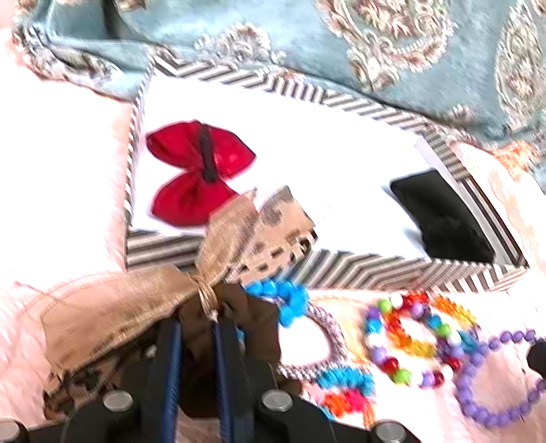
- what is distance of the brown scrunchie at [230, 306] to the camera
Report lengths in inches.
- 4.9 inches
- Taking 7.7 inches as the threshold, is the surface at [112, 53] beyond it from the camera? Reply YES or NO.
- YES
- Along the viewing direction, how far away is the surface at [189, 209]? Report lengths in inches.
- 8.3 inches
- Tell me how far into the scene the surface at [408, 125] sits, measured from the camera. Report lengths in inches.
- 16.5 inches
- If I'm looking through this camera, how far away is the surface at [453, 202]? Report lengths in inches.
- 11.4 inches
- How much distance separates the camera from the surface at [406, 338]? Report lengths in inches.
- 8.1 inches
